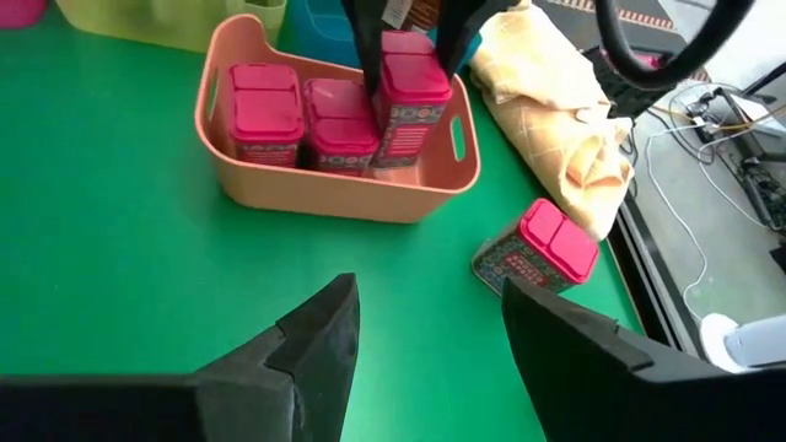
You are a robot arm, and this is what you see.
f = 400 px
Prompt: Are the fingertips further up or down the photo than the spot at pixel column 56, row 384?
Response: In the photo, the fingertips appear further up.

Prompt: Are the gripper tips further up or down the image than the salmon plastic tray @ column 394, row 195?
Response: The gripper tips are further down in the image.

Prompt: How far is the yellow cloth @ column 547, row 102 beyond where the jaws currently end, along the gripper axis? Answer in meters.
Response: Around 0.356 m forward.

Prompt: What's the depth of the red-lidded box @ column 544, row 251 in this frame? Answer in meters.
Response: Approximately 0.296 m.

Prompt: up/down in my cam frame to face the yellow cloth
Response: Up in the wrist-cam view.

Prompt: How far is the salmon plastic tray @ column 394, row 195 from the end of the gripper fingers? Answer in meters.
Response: 0.198 m, roughly.

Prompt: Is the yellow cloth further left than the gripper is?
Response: no

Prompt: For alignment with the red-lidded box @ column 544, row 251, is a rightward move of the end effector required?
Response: yes

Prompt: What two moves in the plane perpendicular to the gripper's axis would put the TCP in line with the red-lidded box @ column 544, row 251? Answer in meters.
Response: The gripper should go 0.098 m right and 0.068 m down.

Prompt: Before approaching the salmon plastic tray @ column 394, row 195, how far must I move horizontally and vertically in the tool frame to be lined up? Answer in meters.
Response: Go 0.015 m left and 0.031 m down.

